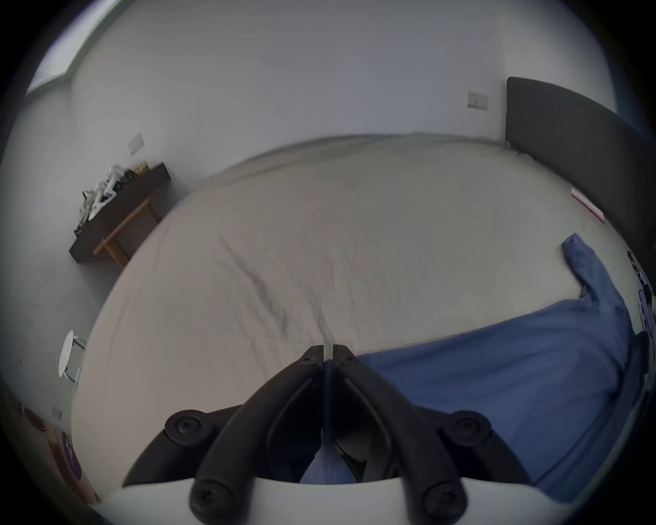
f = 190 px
> ok so the point at (257, 233) and the point at (182, 328), which one is further away from the camera in this shot
point at (257, 233)
> What's the range from the camera to the point at (437, 231), in centimetres?
29.2
> When you look at this picture and think about how far things are from the camera, which would you say is nearer, the point at (179, 177) or the point at (374, 266)?
point at (374, 266)
> In this image, which is closer: the point at (315, 341) or the point at (214, 139)?
point at (315, 341)
